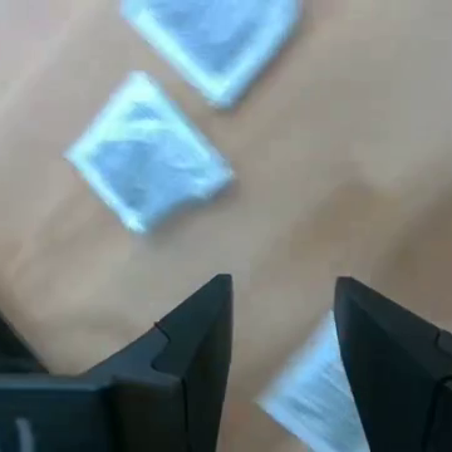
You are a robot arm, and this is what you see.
Which way should the gripper move sideways to back away from the white printed packet located at (151,165), right or left, from the camera's view?
a) right
b) left
a

Which half of the picture (left or right) would you mask so that the white printed packet located at (151,165) disappears?
a) right
b) left
b

